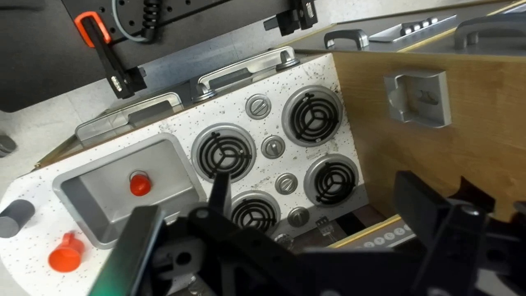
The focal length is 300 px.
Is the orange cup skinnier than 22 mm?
Nope
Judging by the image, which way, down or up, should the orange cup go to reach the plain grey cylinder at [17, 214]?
Up
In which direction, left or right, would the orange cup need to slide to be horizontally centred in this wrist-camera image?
Right
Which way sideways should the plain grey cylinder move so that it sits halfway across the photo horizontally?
Right
